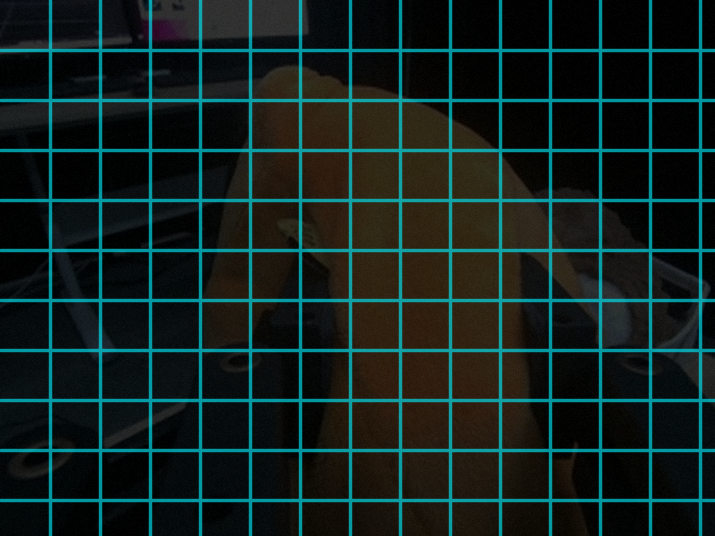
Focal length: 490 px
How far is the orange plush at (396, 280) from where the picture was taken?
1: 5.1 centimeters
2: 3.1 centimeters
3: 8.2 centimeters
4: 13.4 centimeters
3
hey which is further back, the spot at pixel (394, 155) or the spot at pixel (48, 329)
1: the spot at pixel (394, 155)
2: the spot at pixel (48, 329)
2
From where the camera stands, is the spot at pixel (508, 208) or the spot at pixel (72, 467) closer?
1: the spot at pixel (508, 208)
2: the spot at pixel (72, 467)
2
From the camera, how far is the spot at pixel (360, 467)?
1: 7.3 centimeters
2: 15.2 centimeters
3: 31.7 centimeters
1
